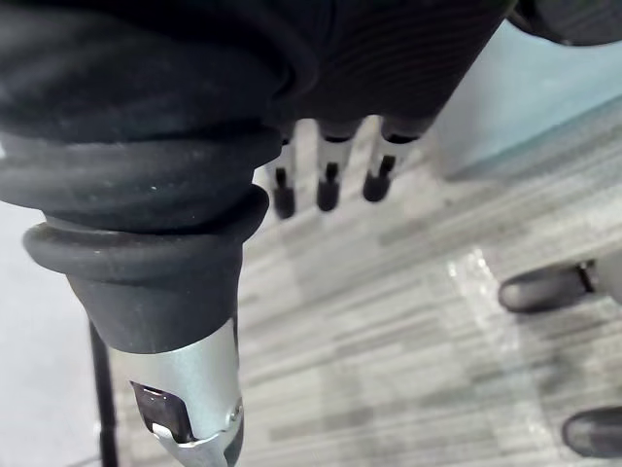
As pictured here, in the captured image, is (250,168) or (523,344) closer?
(250,168)

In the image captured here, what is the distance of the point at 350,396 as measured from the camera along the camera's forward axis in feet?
2.171

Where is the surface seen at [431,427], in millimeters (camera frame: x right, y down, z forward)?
(254, 362, 583)

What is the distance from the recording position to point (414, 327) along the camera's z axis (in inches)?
24.58

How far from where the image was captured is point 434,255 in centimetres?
62.6

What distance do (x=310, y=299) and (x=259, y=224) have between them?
26.27 inches

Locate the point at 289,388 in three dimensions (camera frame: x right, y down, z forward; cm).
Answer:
(-3.7, 35.4, 72.6)

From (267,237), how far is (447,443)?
60.9 centimetres

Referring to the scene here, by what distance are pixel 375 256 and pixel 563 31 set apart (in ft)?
1.809

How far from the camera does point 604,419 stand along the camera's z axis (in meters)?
0.457

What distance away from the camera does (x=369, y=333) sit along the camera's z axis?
2.175 ft

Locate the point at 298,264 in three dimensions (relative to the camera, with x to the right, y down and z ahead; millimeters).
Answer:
(-13, 49, 764)

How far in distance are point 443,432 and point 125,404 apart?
98.8 centimetres

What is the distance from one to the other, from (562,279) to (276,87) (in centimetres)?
65.0

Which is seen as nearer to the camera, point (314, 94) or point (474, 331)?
point (314, 94)

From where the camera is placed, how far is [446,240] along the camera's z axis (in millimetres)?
620

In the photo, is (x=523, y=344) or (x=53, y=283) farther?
(x=53, y=283)

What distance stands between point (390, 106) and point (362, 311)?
622 millimetres

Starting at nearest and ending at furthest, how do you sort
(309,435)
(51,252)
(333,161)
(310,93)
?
(51,252) → (310,93) → (333,161) → (309,435)

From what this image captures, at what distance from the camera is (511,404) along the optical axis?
53.2 cm

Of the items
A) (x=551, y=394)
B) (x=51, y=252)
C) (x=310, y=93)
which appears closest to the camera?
(x=51, y=252)

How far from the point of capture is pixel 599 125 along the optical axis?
53.3 cm

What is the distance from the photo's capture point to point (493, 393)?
21.55 inches
